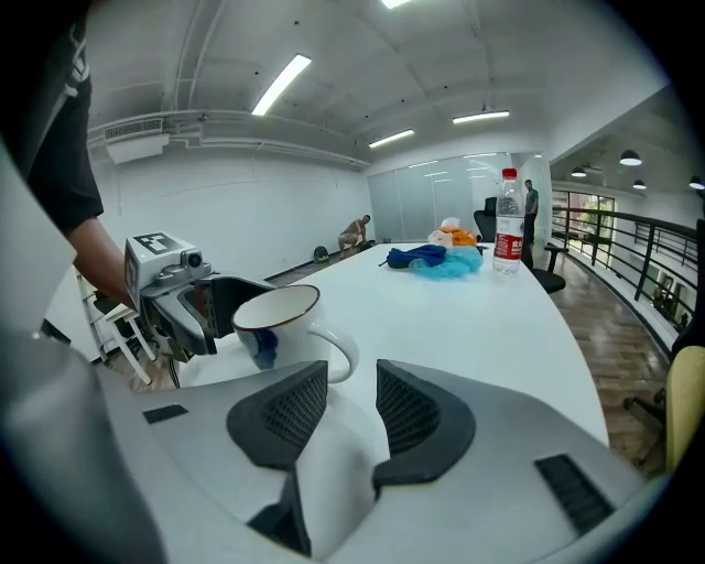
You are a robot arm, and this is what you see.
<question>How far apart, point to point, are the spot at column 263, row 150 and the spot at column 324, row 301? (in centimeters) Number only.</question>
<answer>433.4</answer>
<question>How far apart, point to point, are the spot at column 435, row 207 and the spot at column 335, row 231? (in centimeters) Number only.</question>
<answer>306.4</answer>
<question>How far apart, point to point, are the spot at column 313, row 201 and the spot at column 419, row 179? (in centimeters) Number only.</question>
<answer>318.7</answer>
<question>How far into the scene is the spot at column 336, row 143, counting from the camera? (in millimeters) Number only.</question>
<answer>3977</answer>
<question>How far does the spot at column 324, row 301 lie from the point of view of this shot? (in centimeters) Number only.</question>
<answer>36.0</answer>
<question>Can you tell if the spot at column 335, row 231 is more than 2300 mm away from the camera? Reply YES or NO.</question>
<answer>YES</answer>
